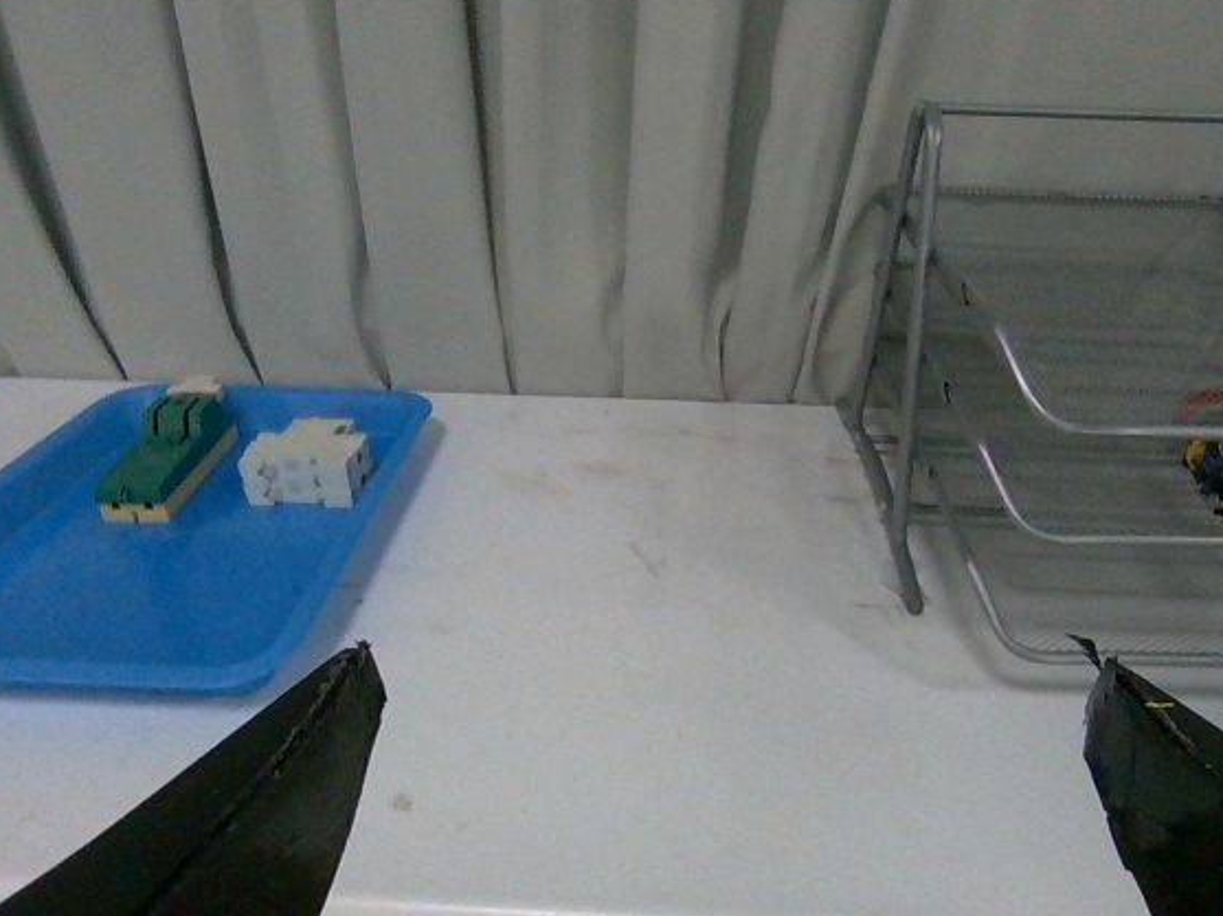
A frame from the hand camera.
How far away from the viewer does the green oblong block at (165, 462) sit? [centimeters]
58.6 cm

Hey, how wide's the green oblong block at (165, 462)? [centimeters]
5.4 cm

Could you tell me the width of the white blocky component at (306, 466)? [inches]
3.4 in

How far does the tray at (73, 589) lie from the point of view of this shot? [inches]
20.6 in

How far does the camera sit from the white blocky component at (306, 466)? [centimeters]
57.6 cm

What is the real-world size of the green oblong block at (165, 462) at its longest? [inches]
4.7 in

